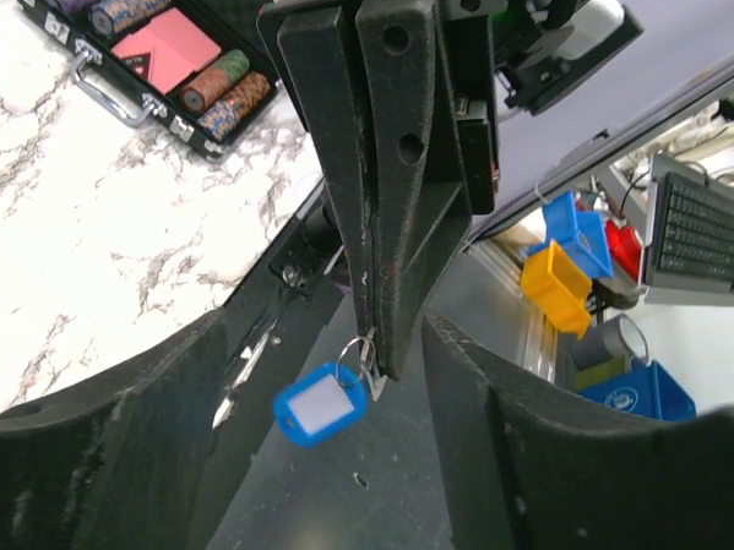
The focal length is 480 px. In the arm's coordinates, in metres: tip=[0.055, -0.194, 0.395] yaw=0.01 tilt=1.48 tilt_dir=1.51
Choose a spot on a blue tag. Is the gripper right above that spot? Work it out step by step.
Blue tag: pixel (315, 408)
Where the gripper would land: (73, 481)
Error right in the image ~ 0.013 m
Error up in the image ~ -0.019 m (as if seen from straight overhead; perspective puts the point's pixel above the landing spot)
Image right, in the arm's axes = (cos(yaw), sin(yaw)) = (cos(0.01), sin(0.01)) = (1.000, 0.010)
Image up, in the arm's axes = (-sin(yaw), cos(yaw)) = (-0.010, 1.000)
Move = error right * image right + error up * image up = 0.013 * (1.000, 0.010) + (-0.019) * (-0.010, 1.000) = (0.013, -0.019) m
New position = tip + move = (0.055, -0.194) + (0.013, -0.019) = (0.068, -0.213) m
Distance to move = sqrt(0.013**2 + (-0.019)**2) = 0.023 m
Lined up (within 0.02 m)? 0.023 >= 0.02, so no
